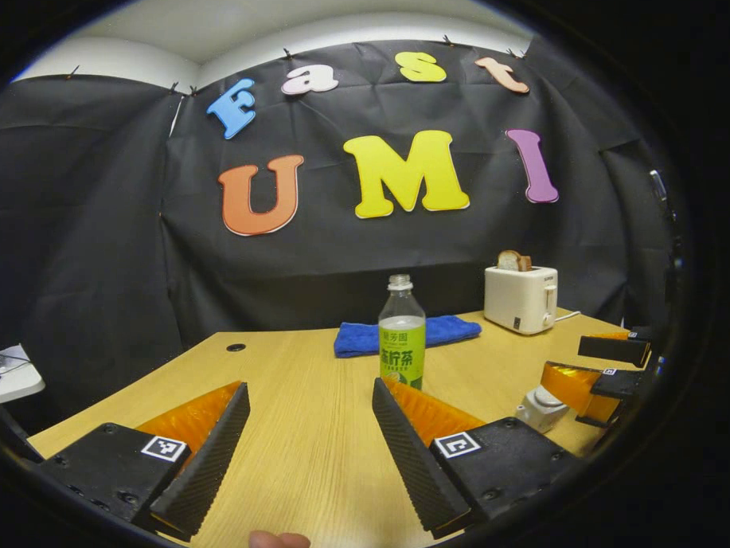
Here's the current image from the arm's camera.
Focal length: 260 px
Please tell me the depth of the surface at column 505, row 240 as seen from the camera. Tell me briefly.
Roughly 26.5 inches.
Please determine how far apart the surface at column 120, row 203 and the surface at column 496, row 393 are. Tell me briefly.
About 42.6 inches apart.
Can you tell me which is farther away, the surface at column 271, row 233 or the surface at column 494, row 317? Answer in a sentence.
My answer is the surface at column 271, row 233.
Order the surface at column 368, row 237 and the surface at column 496, row 393 by distance to the camera: which is closest? Answer in a sentence.
The surface at column 496, row 393 is the nearer one.
What distance is the surface at column 414, row 223 from the camera at? Tell me briefly.
Roughly 26.2 inches.
